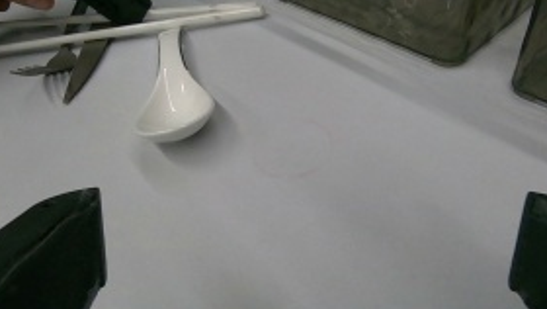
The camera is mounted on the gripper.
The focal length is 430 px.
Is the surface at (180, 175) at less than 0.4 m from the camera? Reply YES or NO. YES
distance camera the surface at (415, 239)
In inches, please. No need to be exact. Somewhere near 6 in.
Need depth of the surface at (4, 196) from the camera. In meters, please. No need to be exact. 0.22 m.
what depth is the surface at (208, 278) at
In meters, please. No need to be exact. 0.17 m.
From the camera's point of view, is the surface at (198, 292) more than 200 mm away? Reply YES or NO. NO
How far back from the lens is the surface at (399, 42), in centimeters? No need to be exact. That's 24 cm.
